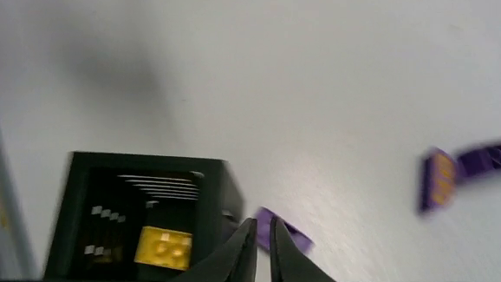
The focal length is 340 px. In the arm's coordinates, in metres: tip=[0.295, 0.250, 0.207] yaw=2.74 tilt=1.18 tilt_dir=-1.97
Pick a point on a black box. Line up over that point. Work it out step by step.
Black box: pixel (118, 194)
Spot straight below the gripper: (270, 263)
Gap right in the picture ~ -0.120 m
Gap up in the picture ~ 0.044 m
Picture right, in the arm's axes = (cos(yaw), sin(yaw)) = (cos(2.74), sin(2.74)) = (-0.920, 0.391)
Picture up, in the arm's axes = (-sin(yaw), cos(yaw)) = (-0.391, -0.920)
Move = gap right * picture right + gap up * picture up = -0.120 * (-0.920, 0.391) + 0.044 * (-0.391, -0.920) = (0.093, -0.087) m
Goal = tip + move = (0.295, 0.250) + (0.093, -0.087) = (0.388, 0.163) m
Length of the move = sqrt(0.093**2 + (-0.087)**2) = 0.127 m
Lined up to begin with (within 0.02 m)? 0.127 >= 0.02, so no
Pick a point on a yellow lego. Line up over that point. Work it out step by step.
Yellow lego: pixel (165, 248)
Spot straight below the gripper: (270, 263)
Gap right in the picture ~ -0.089 m
Gap up in the picture ~ 0.007 m
Picture right, in the arm's axes = (cos(yaw), sin(yaw)) = (cos(2.74), sin(2.74)) = (-0.920, 0.391)
Picture up, in the arm's axes = (-sin(yaw), cos(yaw)) = (-0.391, -0.920)
Move = gap right * picture right + gap up * picture up = -0.089 * (-0.920, 0.391) + 0.007 * (-0.391, -0.920) = (0.079, -0.041) m
Goal = tip + move = (0.295, 0.250) + (0.079, -0.041) = (0.374, 0.209) m
Length of the move = sqrt(0.079**2 + (-0.041)**2) = 0.089 m
Lined up to begin with (within 0.02 m)? 0.089 >= 0.02, so no
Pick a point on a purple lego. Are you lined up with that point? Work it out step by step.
Purple lego: pixel (480, 161)
Spot straight below the gripper: (270, 263)
Gap right in the picture ~ 0.198 m
Gap up in the picture ~ 0.092 m
Picture right, in the arm's axes = (cos(yaw), sin(yaw)) = (cos(2.74), sin(2.74)) = (-0.920, 0.391)
Picture up, in the arm's axes = (-sin(yaw), cos(yaw)) = (-0.391, -0.920)
Move = gap right * picture right + gap up * picture up = 0.198 * (-0.920, 0.391) + 0.092 * (-0.391, -0.920) = (-0.218, -0.007) m
Goal = tip + move = (0.295, 0.250) + (-0.218, -0.007) = (0.077, 0.243) m
Length of the move = sqrt((-0.218)**2 + (-0.007)**2) = 0.218 m
Lined up (within 0.02 m)? 0.218 >= 0.02, so no
